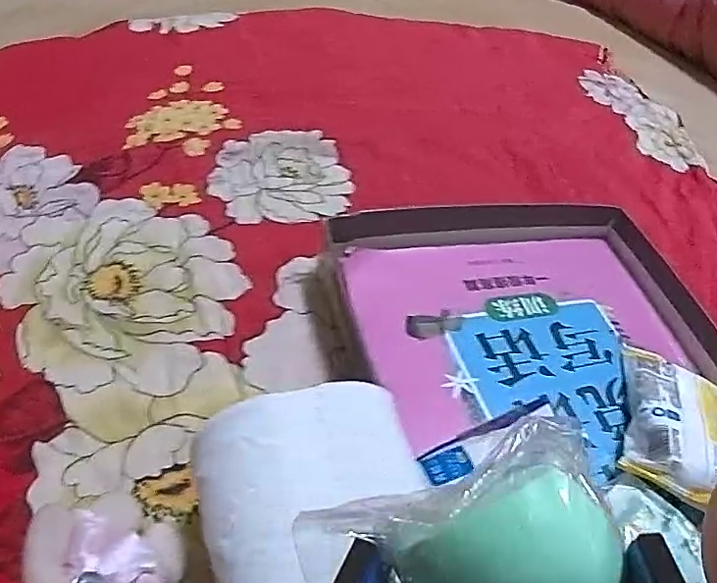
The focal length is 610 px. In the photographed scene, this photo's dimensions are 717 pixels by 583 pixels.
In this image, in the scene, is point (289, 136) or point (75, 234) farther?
point (289, 136)

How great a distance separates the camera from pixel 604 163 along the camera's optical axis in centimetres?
52.6

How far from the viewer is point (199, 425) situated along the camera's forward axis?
0.954ft

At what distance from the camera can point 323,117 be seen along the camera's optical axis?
0.509 metres

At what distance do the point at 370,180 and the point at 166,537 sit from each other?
308mm

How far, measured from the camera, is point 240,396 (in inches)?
12.00

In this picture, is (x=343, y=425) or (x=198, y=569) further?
(x=198, y=569)

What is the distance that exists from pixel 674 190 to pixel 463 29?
0.332 meters

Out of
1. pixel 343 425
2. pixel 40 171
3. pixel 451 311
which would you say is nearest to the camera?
pixel 343 425

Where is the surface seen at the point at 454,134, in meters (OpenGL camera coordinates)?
(0.079, 0.140, -0.518)

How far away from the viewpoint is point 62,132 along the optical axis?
1.548 feet

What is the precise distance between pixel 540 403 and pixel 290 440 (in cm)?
16.3

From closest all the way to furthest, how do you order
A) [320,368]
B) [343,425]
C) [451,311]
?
[343,425] < [320,368] < [451,311]

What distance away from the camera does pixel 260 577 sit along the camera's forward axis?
175 millimetres

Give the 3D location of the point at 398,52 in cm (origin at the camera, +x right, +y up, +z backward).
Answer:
(3.1, 25.5, -60.9)

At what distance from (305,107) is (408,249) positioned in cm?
20.7

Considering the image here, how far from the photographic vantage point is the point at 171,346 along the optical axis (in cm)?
32.7

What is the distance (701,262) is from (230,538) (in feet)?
1.380

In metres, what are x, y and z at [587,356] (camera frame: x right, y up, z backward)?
(0.138, -0.038, -0.344)

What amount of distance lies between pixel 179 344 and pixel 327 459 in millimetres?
158

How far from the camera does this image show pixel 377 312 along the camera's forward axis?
0.346 metres

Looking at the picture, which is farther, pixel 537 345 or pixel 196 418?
pixel 537 345

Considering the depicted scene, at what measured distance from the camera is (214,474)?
203 mm
